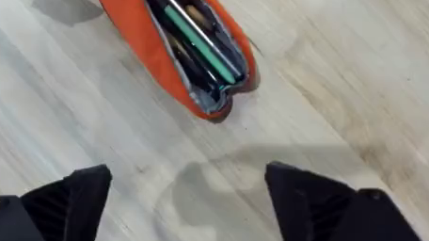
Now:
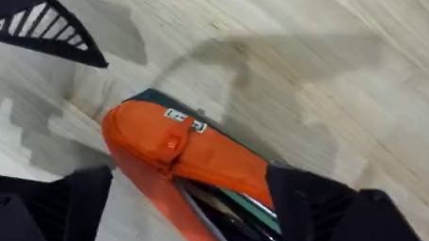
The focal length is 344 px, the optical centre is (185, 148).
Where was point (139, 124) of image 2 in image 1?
out of view
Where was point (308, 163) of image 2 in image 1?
[251, 30]
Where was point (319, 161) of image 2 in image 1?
[260, 30]
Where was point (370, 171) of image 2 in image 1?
[299, 43]
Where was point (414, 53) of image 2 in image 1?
out of view
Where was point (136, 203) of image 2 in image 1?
[109, 48]
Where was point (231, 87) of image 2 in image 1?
out of view
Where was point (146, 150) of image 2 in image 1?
out of view
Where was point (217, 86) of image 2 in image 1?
out of view
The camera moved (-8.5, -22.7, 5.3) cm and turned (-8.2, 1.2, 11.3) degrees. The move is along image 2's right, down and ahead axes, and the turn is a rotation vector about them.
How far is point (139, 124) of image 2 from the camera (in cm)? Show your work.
Match in image 1: out of view, so can't triangulate
Depth by eye ≈ 27.9 cm
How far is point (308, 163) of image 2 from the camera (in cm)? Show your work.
Match in image 1: (251, 30)
Lens distortion: small
With the camera's turn undone = (251, 30) rotated by (8.2, -1.2, -11.3) degrees = (217, -38)
Disparity in y = -38 − 163 = -201 px
Pixels from centre = -38 − 148 = -186 px
Depth = (focal length × move down − pixels from centre × move ahead) / disparity = (344 × (-22.7) − (-186) × 5.3) / (-201) = (-7808.8 − (-985.8)) / (-201) = -6823 / (-201) = 33.9 cm
